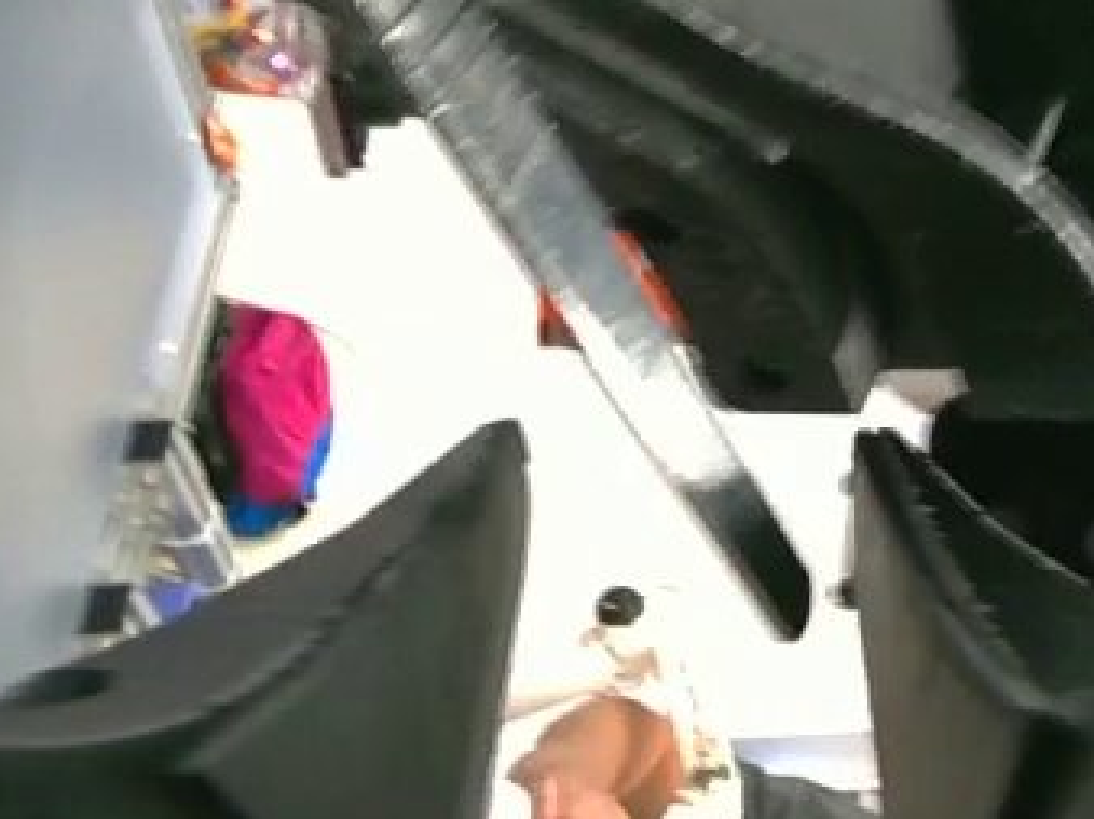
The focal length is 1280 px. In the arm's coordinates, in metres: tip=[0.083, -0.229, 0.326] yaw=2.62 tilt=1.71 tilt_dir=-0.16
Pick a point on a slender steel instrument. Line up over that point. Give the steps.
Slender steel instrument: at (616, 335)
Where the gripper would land: (695, 445)
Error right in the image ≈ 0.029 m (as if seen from straight overhead; perspective puts the point's pixel left of the landing spot)
Error up in the image ≈ -0.034 m (as if seen from straight overhead; perspective puts the point's pixel above the landing spot)
Image right, in the arm's axes = (cos(yaw), sin(yaw)) = (cos(2.62), sin(2.62)) = (-0.867, 0.498)
Image up, in the arm's axes = (-sin(yaw), cos(yaw)) = (-0.498, -0.867)
Move = error right · image right + error up · image up = 0.029 · (-0.867, 0.498) + (-0.034) · (-0.498, -0.867) = (-0.008, 0.044) m
Target = tip + move = (0.083, -0.229) + (-0.008, 0.044) = (0.075, -0.185) m
Distance to move = √((-0.008)² + 0.044²) = 0.045 m
Lined up before the move (within 0.02 m)? 0.045 ≥ 0.02, so no
